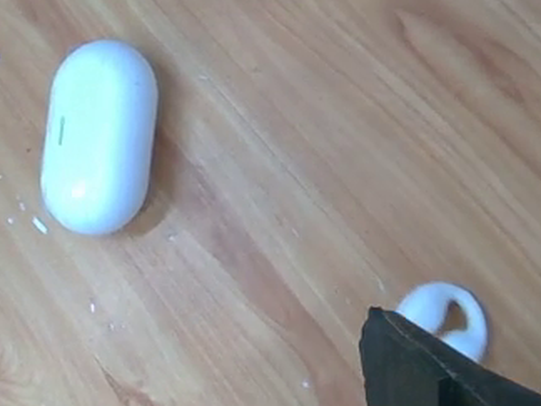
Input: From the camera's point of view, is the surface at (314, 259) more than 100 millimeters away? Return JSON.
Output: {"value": true}
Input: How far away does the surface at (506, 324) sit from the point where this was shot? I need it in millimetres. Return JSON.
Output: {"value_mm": 223}
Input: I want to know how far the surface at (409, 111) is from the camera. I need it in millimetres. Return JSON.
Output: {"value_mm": 236}
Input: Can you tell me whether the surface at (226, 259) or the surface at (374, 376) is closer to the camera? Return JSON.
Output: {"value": "surface at (374, 376)"}
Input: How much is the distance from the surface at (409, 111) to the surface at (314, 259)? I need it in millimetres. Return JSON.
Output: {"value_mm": 56}
